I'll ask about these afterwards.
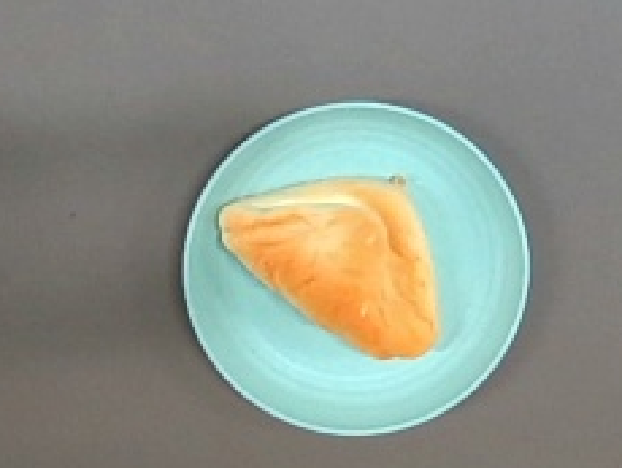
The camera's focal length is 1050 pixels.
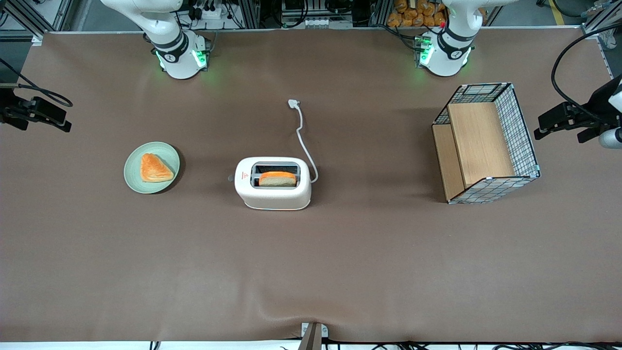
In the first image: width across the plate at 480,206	200 mm.
